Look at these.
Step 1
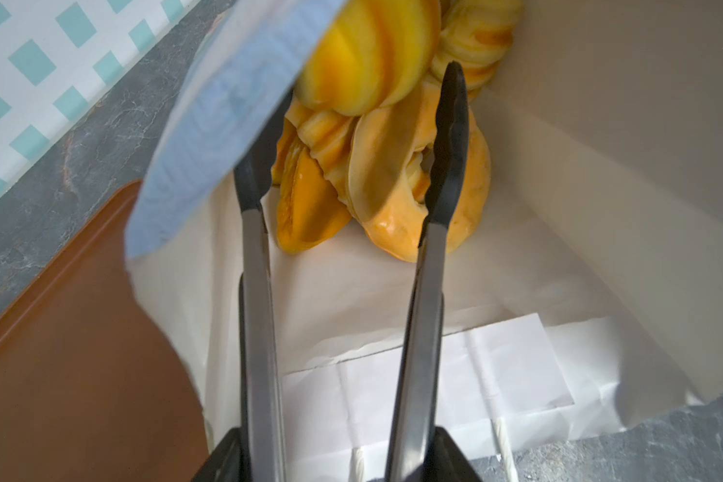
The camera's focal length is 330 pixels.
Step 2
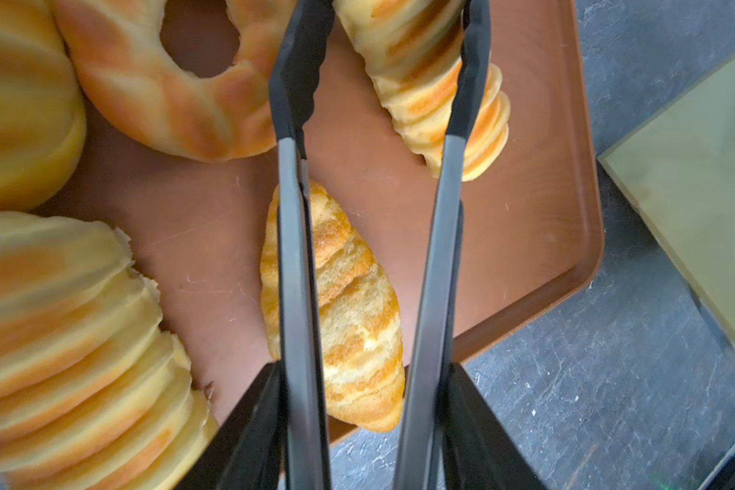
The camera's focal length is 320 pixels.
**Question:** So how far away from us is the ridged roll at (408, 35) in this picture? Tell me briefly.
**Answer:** That's 15.0 centimeters.

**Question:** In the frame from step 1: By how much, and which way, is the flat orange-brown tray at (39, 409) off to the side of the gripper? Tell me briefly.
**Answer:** I'd say 21.6 centimeters left.

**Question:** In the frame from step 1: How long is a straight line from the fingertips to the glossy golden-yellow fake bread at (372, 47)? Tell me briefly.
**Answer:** approx 13.6 centimeters

